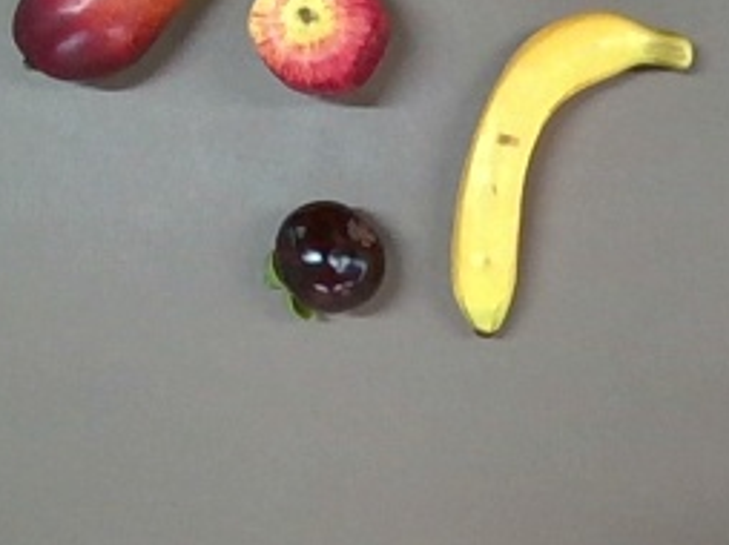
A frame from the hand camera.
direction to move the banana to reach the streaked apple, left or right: left
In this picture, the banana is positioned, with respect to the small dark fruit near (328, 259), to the right.
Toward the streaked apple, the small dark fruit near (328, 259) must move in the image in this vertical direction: up.
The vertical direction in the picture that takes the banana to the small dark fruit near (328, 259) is down.
